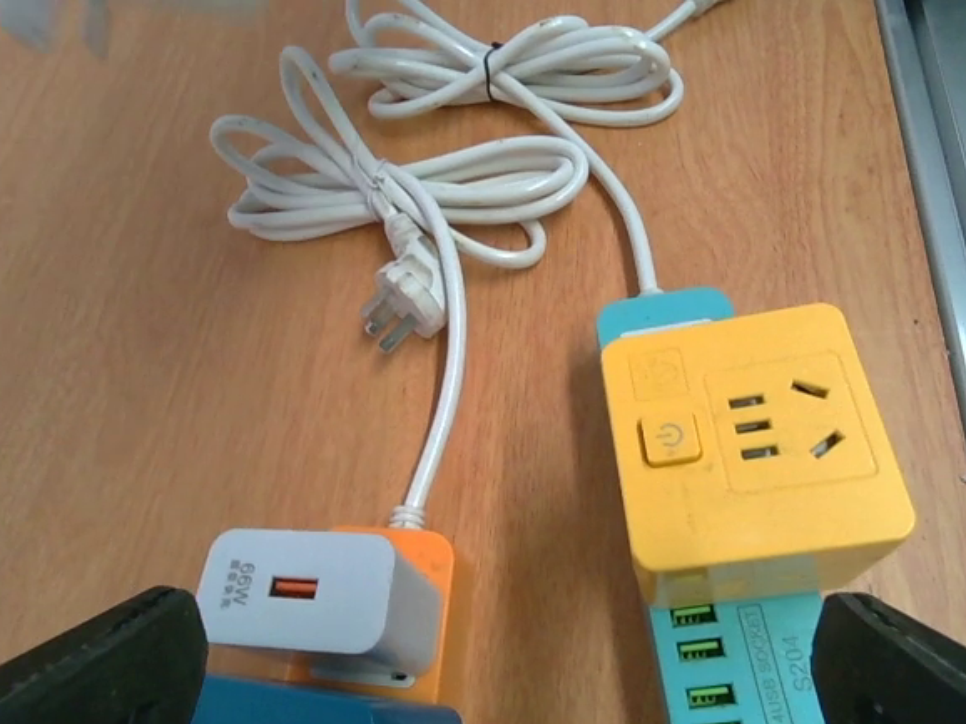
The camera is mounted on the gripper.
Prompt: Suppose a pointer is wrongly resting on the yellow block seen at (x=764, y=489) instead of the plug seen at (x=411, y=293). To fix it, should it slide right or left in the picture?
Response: Left.

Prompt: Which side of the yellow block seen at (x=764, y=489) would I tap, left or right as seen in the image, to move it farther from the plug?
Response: Left.

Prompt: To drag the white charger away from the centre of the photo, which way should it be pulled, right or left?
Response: Left.

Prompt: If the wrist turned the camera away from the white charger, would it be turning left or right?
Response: Right.

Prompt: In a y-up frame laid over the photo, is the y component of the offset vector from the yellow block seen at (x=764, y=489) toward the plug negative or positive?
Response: Positive.

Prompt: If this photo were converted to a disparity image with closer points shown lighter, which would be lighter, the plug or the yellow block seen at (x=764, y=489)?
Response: The yellow block.

